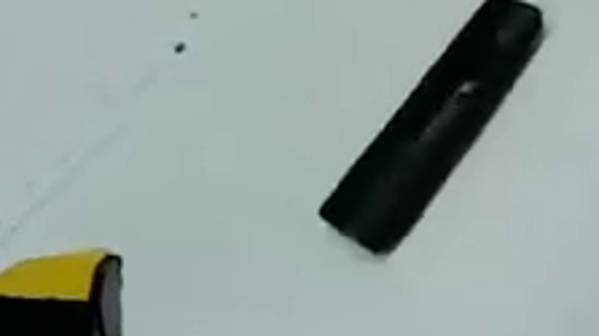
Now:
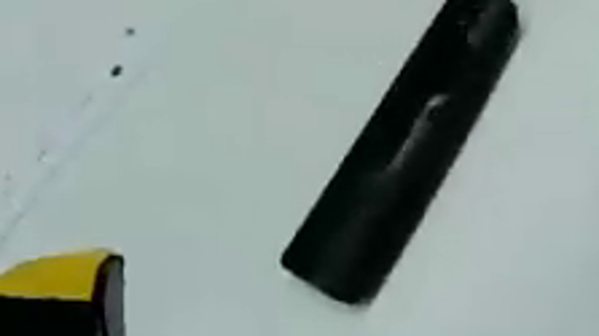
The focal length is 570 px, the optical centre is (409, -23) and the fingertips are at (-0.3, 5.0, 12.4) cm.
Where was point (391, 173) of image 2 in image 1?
[422, 144]
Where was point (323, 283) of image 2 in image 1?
[355, 232]
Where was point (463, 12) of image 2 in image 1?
[495, 14]
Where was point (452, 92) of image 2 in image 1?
[481, 81]
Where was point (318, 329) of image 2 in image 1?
[343, 279]
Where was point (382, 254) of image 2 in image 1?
[406, 213]
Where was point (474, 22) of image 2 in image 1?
[504, 24]
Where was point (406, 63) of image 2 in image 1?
[443, 54]
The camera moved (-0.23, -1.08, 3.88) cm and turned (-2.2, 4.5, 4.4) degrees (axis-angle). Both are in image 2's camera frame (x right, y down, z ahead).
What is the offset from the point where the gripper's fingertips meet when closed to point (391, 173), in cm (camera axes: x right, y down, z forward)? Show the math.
Match in image 1: (422, 144)
Lens distortion: small
With the camera's turn undone = (422, 144) rotated by (2.2, -4.5, -4.4) degrees = (389, 121)
Parallax in y = 121 − 173 = -52 px
Pixels from centre = 121 − (-23) = 144 px
Depth = (focal length × move down − pixels from centre × move ahead) / parallax = (570 × (-1.08) − 144 × 3.88) / (-52) = (-615.6 − 558.72) / (-52) = -1174.32 / (-52) = 22.6 cm
Right of the camera ≈ -0.8 cm
Down from the camera ≈ 8.1 cm
Offset = (right, down, depth) − fingertips = (-0.8, 8.1, 22.6) − (-0.3, 5.0, 12.4) = (-0.5, 3.1, 10.2) cm
Would the fingertips close on that exact spot? no
